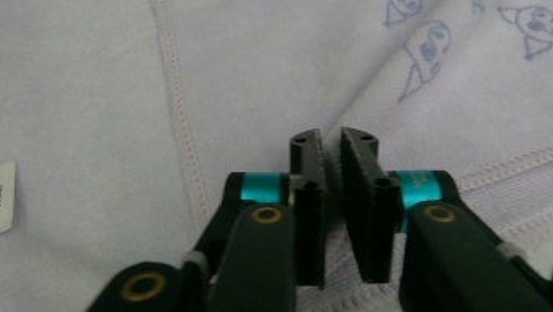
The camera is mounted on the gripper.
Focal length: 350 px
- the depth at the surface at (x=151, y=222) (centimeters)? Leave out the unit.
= 11.8
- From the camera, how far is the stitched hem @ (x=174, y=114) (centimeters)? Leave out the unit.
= 13.5
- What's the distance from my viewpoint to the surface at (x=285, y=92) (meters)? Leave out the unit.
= 0.137
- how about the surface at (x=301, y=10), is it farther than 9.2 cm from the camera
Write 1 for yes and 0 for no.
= 1
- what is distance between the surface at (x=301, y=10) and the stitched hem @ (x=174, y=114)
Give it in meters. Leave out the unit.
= 0.073
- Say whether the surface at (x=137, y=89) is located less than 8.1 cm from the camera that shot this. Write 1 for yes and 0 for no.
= 0
